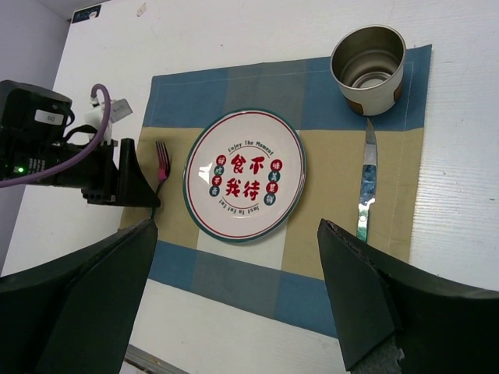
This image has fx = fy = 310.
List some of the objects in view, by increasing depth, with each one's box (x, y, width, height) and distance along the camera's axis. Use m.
- table knife: [356, 118, 21, 124], 0.376 m
- metal cup: [331, 25, 75, 91], 0.388 m
- blue beige placemat: [137, 45, 294, 292], 0.406 m
- white round plate: [183, 109, 123, 133], 0.458 m

